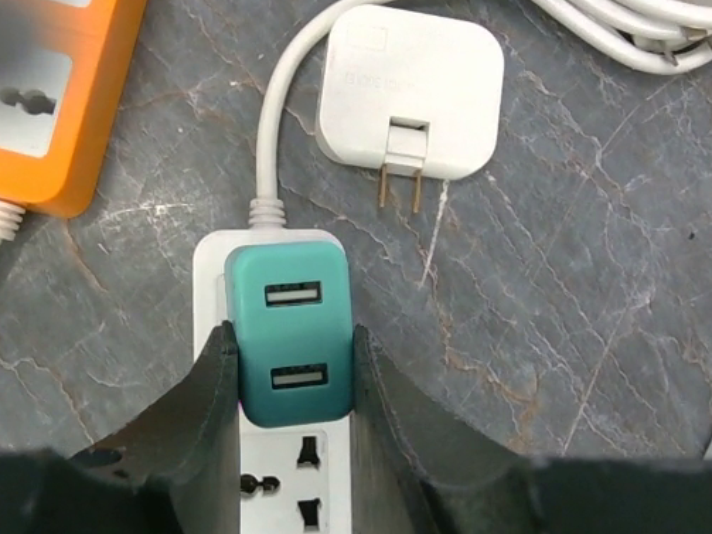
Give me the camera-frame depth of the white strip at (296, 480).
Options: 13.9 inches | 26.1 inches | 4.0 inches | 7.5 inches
7.5 inches
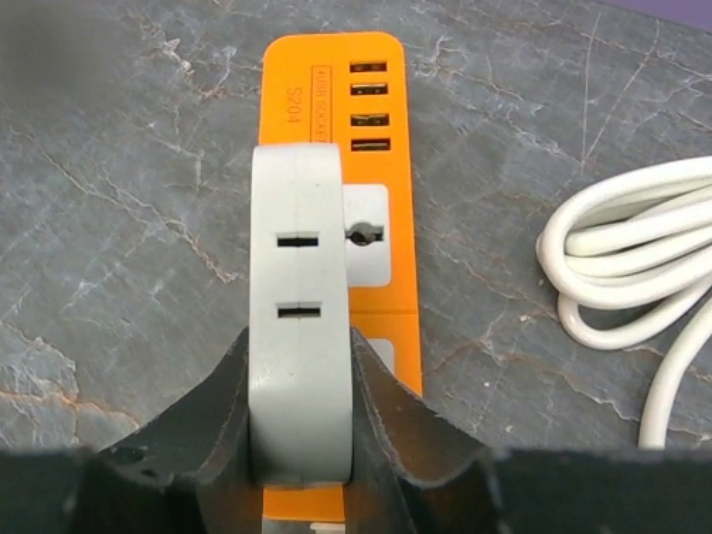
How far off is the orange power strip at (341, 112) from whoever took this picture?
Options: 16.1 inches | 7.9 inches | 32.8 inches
7.9 inches
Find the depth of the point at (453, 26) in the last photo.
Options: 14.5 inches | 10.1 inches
10.1 inches
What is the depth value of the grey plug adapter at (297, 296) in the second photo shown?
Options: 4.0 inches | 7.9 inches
4.0 inches
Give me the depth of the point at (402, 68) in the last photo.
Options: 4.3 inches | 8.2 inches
8.2 inches
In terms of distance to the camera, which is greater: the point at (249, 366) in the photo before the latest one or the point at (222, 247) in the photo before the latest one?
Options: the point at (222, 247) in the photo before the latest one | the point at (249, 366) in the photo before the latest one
the point at (222, 247) in the photo before the latest one
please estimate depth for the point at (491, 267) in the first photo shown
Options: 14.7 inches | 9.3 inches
9.3 inches
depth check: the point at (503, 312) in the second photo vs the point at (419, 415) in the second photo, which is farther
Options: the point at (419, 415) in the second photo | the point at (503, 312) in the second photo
the point at (503, 312) in the second photo
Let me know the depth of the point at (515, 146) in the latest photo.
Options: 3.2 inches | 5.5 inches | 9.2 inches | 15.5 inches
9.2 inches
